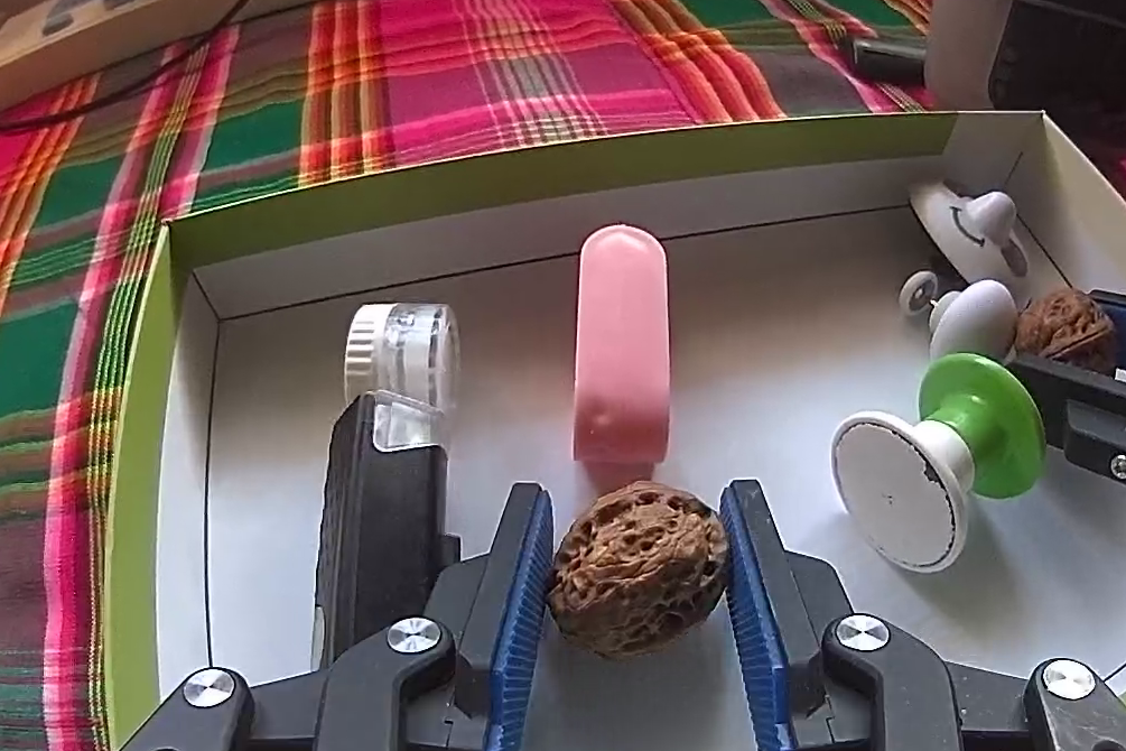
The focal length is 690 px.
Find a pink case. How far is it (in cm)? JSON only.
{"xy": [619, 370], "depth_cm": 12.5}
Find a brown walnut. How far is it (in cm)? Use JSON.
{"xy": [643, 563], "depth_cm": 9.7}
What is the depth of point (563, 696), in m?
0.109
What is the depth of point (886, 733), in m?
0.060
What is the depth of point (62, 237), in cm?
16.9
